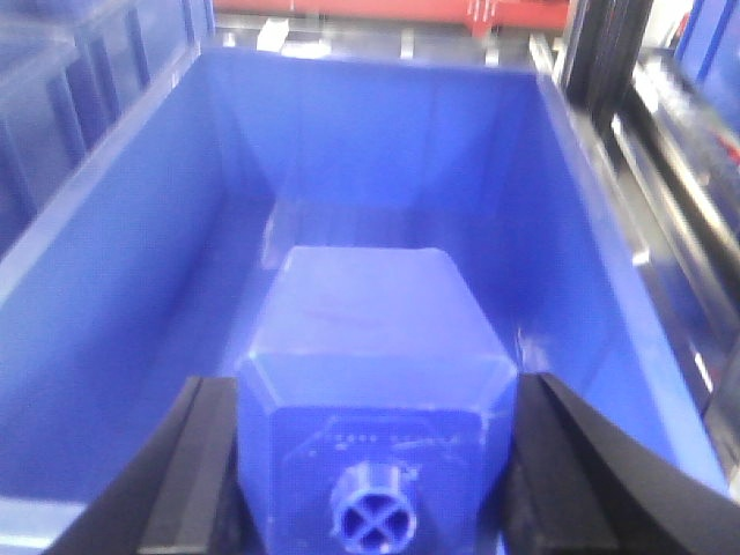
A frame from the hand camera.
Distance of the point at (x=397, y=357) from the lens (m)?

0.080 m

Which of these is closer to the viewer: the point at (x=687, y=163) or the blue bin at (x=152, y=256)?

The blue bin at (x=152, y=256)

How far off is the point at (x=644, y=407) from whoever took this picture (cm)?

27.8 cm

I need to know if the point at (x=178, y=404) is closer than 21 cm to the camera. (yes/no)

Yes

